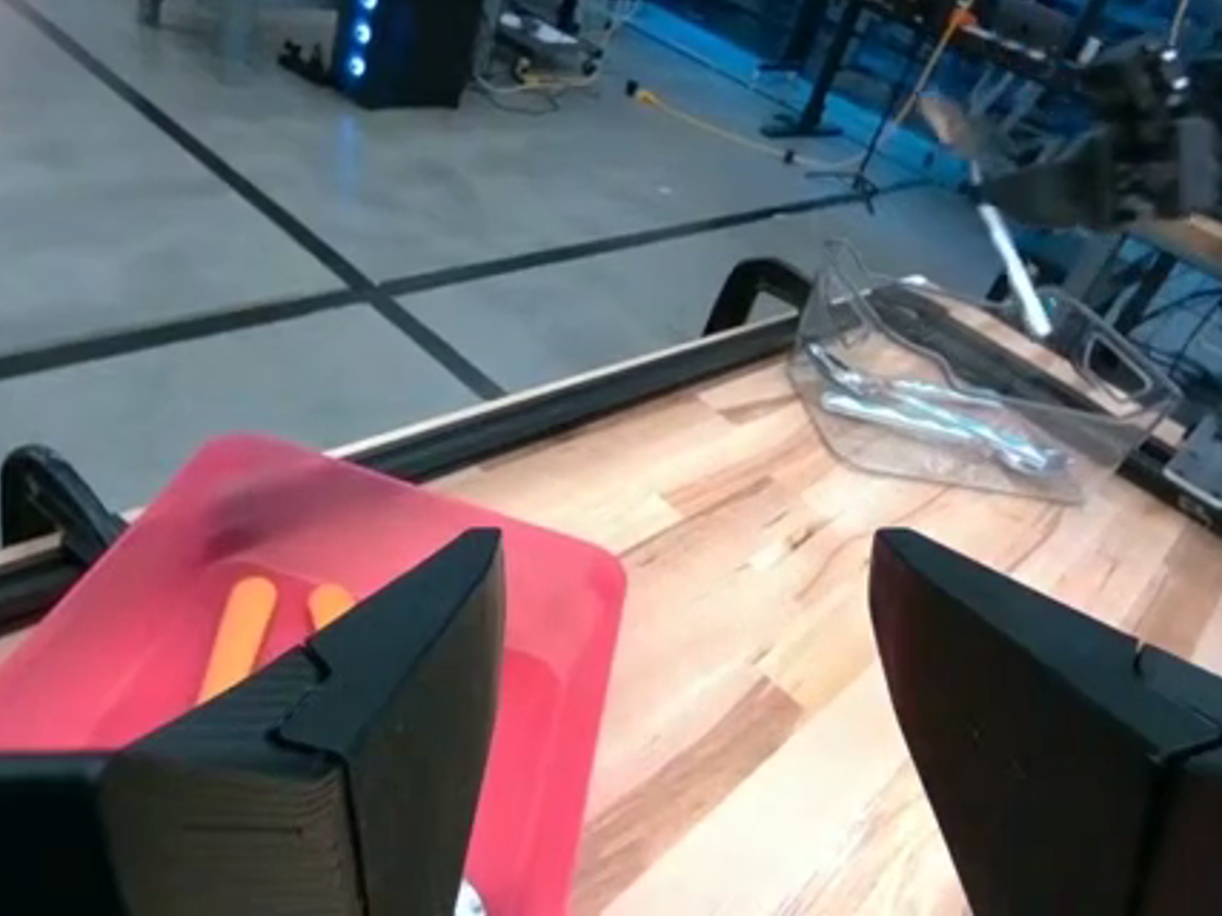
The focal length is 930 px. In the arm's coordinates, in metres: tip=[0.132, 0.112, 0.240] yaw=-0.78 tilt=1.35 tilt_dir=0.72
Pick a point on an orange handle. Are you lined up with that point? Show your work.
Orange handle: at (241, 631)
Going straight down, the gripper lands: below the picture
Error right in the picture ≈ -0.092 m
Error up in the picture ≈ 0.189 m
Picture right, in the arm's axes = (cos(yaw), sin(yaw)) = (cos(-0.78), sin(-0.78)) = (0.711, -0.703)
Picture up, in the arm's axes = (-sin(yaw), cos(yaw)) = (0.703, 0.711)
Move = error right × picture right + error up × picture up = -0.092 × (0.711, -0.703) + 0.189 × (0.703, 0.711) = (0.067, 0.199) m
Goal = tip + move = (0.132, 0.112) + (0.067, 0.199) = (0.199, 0.311) m
Distance to move = √(0.067² + 0.199²) = 0.210 m
Lined up (within 0.02 m)? 0.210 ≥ 0.02, so no
